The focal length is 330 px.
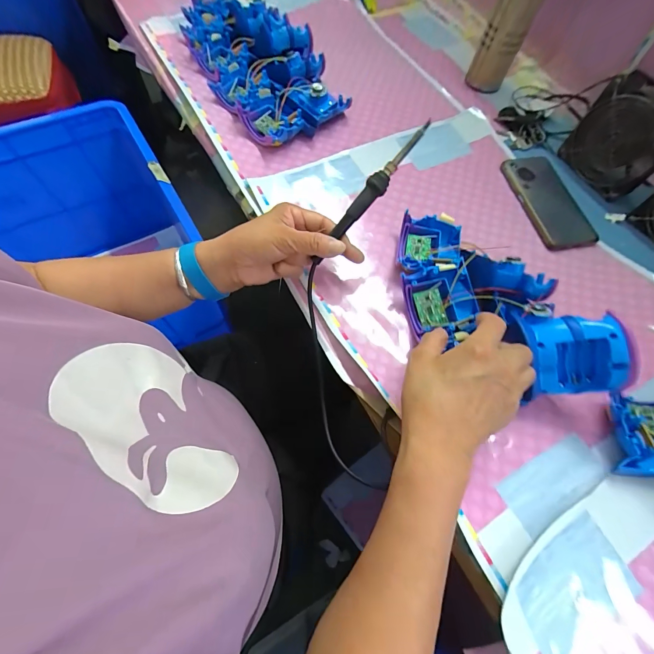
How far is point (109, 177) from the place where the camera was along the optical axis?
2.426 feet

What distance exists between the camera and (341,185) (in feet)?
1.565

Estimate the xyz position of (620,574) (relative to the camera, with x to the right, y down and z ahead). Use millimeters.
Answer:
(250, 212, 285)

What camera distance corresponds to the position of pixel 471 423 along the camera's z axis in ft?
0.834

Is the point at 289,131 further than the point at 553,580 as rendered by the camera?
Yes

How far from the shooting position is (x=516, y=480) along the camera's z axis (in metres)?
0.321

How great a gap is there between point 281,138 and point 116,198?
20.47 inches

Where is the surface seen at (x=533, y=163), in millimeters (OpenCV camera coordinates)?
(315, -249, 508)

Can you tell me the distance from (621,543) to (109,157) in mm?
1002

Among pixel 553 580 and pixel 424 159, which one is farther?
pixel 424 159

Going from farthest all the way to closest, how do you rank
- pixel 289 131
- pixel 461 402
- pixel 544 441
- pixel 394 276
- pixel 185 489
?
pixel 289 131 → pixel 394 276 → pixel 544 441 → pixel 461 402 → pixel 185 489

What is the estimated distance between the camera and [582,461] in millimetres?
329

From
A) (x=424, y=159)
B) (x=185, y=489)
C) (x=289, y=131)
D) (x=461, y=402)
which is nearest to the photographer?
(x=185, y=489)

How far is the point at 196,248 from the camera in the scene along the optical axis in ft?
1.161

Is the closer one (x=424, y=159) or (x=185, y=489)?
(x=185, y=489)

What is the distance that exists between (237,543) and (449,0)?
978mm

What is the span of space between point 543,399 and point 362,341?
0.199 m

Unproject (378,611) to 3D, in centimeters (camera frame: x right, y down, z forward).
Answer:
(3.5, 19.2, 22.5)

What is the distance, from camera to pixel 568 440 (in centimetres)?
33.8

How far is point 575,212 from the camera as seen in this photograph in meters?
0.486

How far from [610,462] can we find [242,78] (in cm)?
68.2

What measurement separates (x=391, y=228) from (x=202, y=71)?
1.365ft

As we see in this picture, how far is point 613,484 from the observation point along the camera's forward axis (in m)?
0.313
